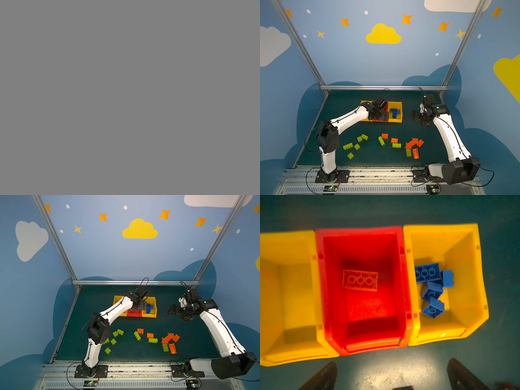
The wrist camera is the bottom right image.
Operator: Tell me how wide the red bin at x=357, y=231 is. Don't use digits.
Robot: eleven centimetres
